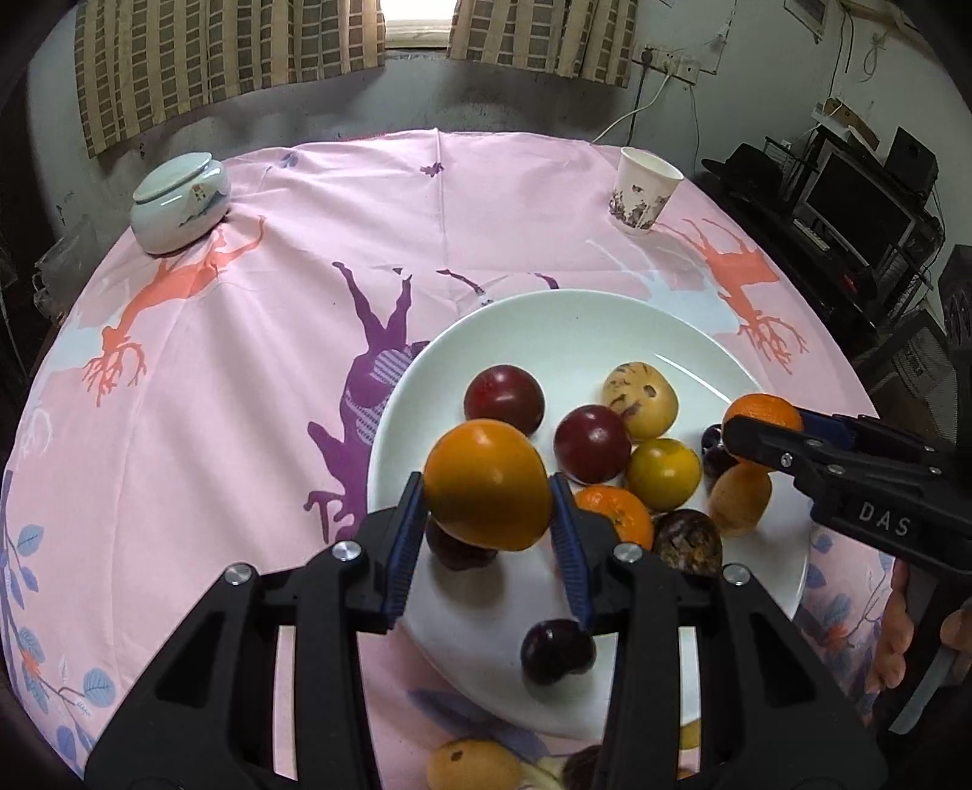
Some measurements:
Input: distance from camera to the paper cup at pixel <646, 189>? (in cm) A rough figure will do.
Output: Estimated at 31 cm.
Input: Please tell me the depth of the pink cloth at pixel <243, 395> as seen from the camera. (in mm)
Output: Somewhere near 198 mm.
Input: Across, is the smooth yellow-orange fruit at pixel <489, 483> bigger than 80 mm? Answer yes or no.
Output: no
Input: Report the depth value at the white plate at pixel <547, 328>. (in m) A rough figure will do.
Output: Somewhere near 0.23 m.
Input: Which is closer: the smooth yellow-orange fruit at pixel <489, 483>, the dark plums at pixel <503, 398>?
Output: The smooth yellow-orange fruit is closest.
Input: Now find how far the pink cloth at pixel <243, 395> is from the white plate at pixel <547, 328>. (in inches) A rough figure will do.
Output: About 8 in apart.
